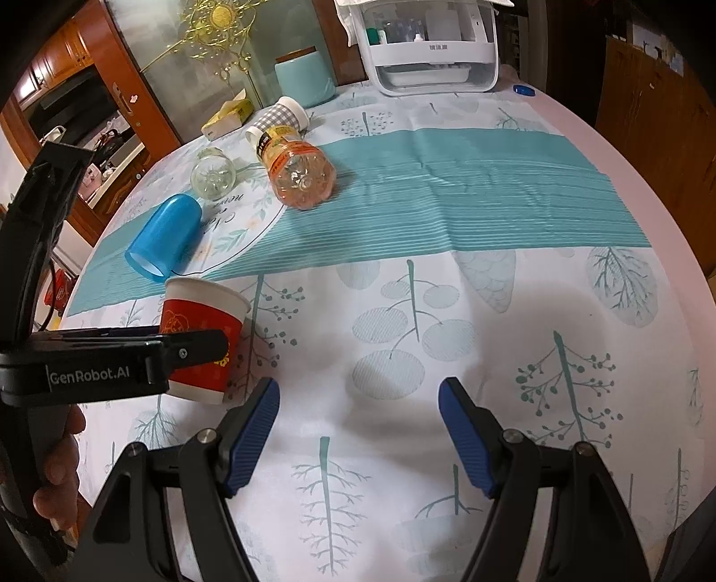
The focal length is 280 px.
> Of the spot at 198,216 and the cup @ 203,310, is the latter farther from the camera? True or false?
False
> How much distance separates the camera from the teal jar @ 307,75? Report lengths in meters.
About 0.386 m.
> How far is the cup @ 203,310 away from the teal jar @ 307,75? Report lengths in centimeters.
About 51.4 cm.
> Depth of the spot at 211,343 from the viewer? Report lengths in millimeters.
Roughly 137 mm.
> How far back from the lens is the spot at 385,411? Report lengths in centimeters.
Somewhere near 15.5 cm.
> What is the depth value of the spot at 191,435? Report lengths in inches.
6.6 in.
